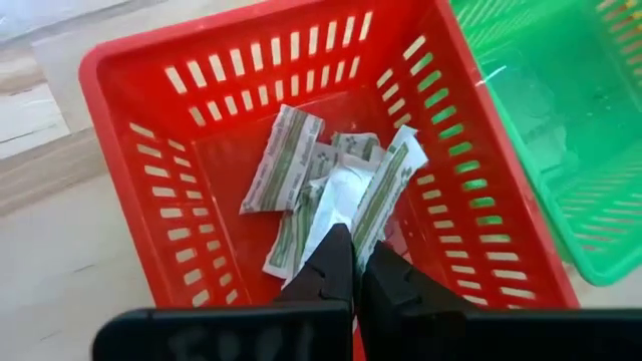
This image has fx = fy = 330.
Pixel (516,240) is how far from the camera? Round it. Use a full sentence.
From the viewpoint of this photo, pixel (516,240) is 11 cm away.
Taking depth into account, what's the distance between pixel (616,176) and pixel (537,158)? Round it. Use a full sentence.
Taking depth into account, pixel (616,176) and pixel (537,158) are 4 cm apart.
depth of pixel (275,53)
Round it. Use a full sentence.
From the lens, pixel (275,53) is about 12 cm away.
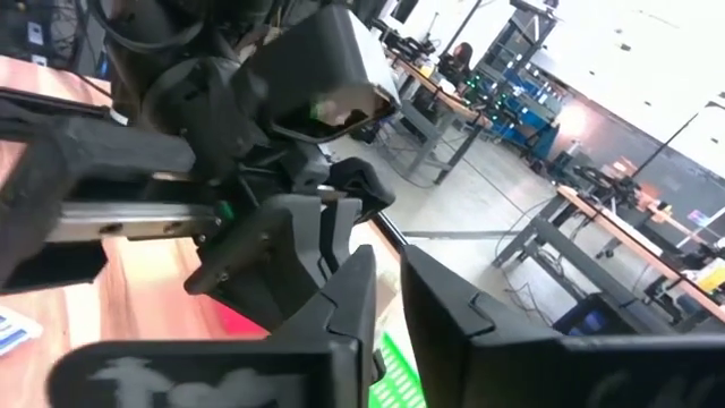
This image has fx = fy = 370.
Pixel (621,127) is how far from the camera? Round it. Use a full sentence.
From the viewpoint of this photo, pixel (621,127) is 479 cm away.
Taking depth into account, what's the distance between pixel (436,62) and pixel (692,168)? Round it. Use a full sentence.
Taking depth into account, pixel (436,62) and pixel (692,168) are 315 cm apart.
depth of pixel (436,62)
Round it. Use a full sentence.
From the lens, pixel (436,62) is about 365 cm away.
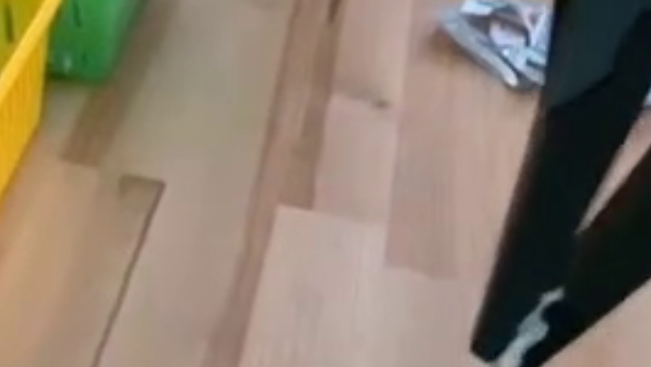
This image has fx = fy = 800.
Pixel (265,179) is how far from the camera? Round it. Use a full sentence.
From the viewpoint of this photo, pixel (265,179) is 32 cm away.
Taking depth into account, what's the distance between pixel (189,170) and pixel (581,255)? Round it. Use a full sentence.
Taking depth into account, pixel (189,170) and pixel (581,255) are 23 cm apart.
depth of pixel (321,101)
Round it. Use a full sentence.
From the lens, pixel (321,101) is about 36 cm away.
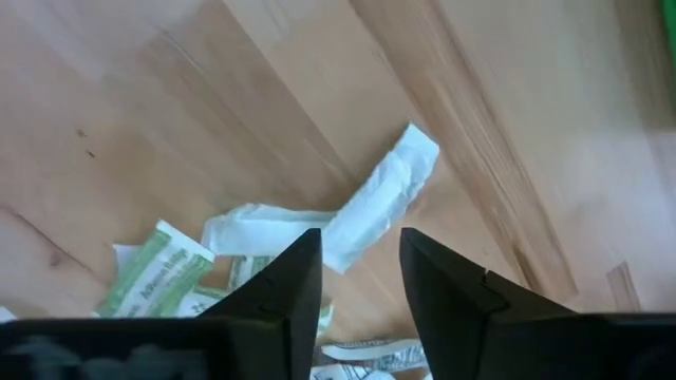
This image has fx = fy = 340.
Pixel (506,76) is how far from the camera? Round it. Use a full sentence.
From the viewpoint of this photo, pixel (506,76) is 12 cm away.
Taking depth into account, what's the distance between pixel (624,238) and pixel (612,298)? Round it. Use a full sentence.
Taking depth into account, pixel (624,238) and pixel (612,298) are 4 cm apart.
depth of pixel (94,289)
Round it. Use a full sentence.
From the lens, pixel (94,289) is about 12 cm away.
